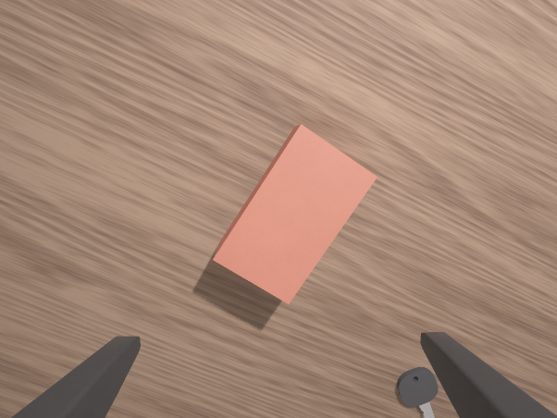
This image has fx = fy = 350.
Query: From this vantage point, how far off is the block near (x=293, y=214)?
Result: 180 mm.
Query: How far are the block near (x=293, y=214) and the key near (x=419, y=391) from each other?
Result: 162 mm.
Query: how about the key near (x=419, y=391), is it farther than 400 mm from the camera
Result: No.
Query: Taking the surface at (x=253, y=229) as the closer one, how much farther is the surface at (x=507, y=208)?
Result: 39 mm.
